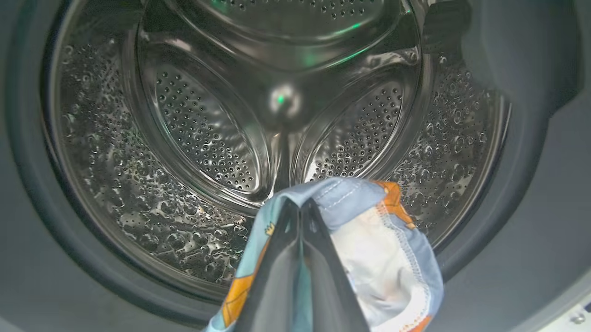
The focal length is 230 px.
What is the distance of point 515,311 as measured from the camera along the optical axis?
0.180 m
